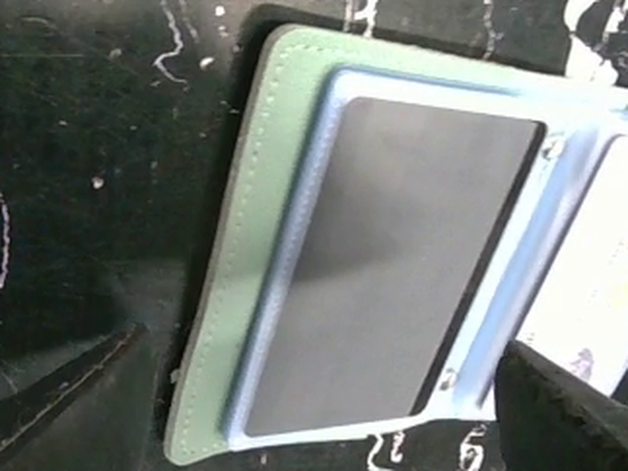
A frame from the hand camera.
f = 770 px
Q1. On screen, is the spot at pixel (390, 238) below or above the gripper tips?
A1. above

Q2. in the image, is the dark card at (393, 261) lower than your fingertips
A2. no

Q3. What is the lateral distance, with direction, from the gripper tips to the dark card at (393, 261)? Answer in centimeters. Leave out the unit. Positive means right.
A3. +1.6

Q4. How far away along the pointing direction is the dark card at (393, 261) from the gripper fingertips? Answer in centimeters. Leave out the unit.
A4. 2.7

